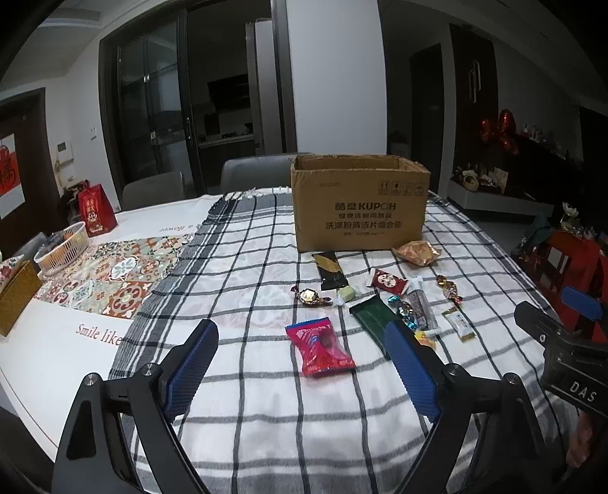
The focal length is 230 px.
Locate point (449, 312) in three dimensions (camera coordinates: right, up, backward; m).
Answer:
(0.199, -0.072, -0.263)

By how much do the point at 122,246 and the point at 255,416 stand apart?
66.1 centimetres

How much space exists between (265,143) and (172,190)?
3.274 feet

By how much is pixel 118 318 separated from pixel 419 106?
3731 mm

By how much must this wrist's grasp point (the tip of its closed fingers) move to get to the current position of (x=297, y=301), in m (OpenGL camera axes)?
(-0.005, -0.025, -0.192)

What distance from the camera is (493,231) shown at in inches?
74.20

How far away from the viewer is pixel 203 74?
2455mm

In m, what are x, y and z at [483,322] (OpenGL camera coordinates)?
(0.249, -0.087, -0.239)

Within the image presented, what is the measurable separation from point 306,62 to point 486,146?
2.203 meters

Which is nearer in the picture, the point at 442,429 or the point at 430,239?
the point at 442,429

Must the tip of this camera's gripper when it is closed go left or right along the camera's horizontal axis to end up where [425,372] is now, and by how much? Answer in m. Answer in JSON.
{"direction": "right", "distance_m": 0.043}

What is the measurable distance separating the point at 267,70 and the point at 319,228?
4.908 ft

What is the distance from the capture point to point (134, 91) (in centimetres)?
114.1

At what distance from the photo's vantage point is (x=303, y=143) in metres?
1.373

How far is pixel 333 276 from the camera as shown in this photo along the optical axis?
0.346m

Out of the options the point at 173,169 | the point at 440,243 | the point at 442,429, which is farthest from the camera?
the point at 173,169

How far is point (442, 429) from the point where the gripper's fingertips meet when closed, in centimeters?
9.7

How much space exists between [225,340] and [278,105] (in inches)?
59.38

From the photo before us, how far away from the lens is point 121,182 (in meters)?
1.511

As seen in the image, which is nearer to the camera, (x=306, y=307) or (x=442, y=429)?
(x=442, y=429)

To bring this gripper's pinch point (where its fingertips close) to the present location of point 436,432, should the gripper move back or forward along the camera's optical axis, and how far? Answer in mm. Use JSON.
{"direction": "back", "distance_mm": 89}

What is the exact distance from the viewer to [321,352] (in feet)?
0.727

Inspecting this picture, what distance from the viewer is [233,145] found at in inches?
122.32

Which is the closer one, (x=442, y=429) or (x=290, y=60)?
(x=442, y=429)

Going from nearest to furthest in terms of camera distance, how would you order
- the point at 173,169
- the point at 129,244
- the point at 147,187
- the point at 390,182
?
the point at 390,182 < the point at 129,244 < the point at 147,187 < the point at 173,169

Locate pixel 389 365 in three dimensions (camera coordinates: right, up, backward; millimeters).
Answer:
(95, -115, -220)

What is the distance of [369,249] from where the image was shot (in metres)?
0.413
